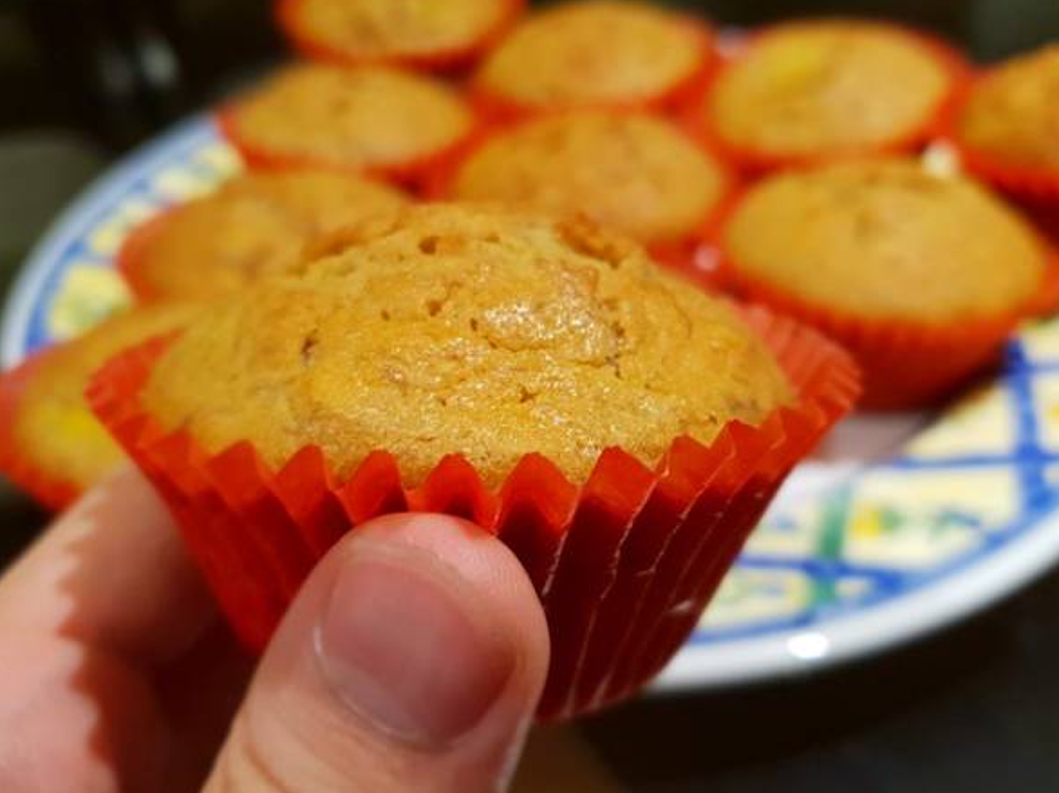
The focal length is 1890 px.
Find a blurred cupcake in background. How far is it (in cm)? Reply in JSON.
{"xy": [893, 268], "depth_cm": 30.1}
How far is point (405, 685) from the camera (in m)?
0.163
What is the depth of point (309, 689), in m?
0.165
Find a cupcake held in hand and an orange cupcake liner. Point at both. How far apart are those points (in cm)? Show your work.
Cupcake held in hand: pixel (485, 421), depth ≈ 17.7 cm
Orange cupcake liner: pixel (550, 521), depth ≈ 17.3 cm
Offset across the image ≈ 1.1 cm
Depth offset = 17.7 - 17.3 = 0.4 cm
Total distance = sqrt(offset across the image^2 + depth offset^2) = sqrt(1.1^2 + 0.4^2) = 1.2 cm
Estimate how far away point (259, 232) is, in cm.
32.5
